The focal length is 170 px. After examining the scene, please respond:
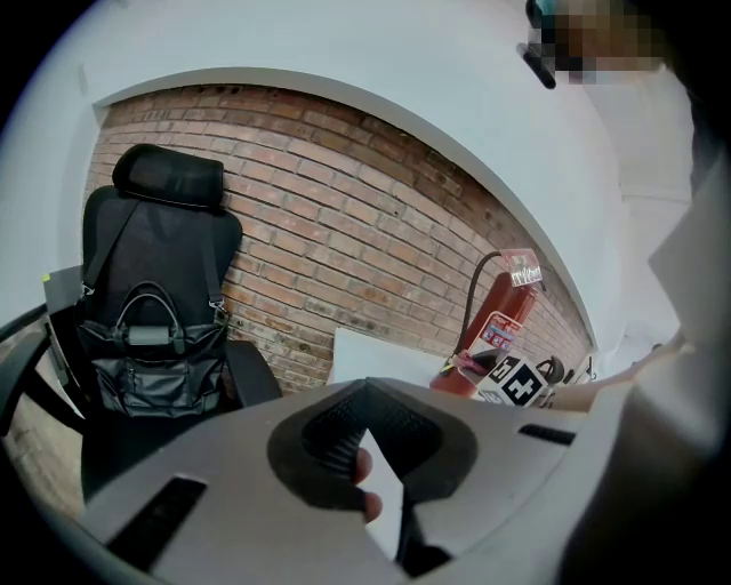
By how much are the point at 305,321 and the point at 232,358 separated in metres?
0.304

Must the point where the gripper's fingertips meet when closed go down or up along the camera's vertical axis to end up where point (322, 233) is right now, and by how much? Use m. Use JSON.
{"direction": "up", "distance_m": 0.247}

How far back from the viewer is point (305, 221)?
50.4cm

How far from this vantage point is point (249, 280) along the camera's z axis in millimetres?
534

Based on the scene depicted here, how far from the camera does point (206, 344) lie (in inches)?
15.65

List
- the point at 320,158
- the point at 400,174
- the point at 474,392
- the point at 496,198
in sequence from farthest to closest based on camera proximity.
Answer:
the point at 496,198
the point at 400,174
the point at 320,158
the point at 474,392

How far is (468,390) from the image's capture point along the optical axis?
401 millimetres

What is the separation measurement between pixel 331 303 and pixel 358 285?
11.3 centimetres

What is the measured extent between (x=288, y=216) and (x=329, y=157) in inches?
9.03

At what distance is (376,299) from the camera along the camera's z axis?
618 millimetres

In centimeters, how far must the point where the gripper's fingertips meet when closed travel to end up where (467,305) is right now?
38.1

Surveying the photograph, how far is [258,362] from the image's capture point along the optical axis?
1.124 ft

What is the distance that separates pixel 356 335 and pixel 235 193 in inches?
25.52

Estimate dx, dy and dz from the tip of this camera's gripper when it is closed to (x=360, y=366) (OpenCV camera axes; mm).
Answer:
(-20, 152, 361)

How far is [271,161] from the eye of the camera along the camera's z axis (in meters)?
0.428

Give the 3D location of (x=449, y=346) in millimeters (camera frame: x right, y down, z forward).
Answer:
(398, 246, 742)

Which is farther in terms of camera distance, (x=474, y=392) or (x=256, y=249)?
(x=256, y=249)

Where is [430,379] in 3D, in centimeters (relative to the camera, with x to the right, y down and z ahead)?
(22.8, 29.8, 54.2)

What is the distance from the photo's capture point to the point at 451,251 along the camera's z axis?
600 millimetres

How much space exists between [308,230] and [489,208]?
69.4 cm

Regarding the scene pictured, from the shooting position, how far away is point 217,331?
1.395 feet

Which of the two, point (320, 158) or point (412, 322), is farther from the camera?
point (412, 322)

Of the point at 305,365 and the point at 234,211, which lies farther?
the point at 305,365

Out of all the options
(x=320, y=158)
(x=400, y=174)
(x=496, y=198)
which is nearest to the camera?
(x=320, y=158)

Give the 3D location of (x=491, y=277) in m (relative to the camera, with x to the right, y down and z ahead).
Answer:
(0.562, -0.076, 0.660)

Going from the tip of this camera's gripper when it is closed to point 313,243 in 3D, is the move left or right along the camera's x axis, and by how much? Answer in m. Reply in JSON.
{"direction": "left", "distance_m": 0.171}

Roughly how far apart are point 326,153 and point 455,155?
40.4 cm
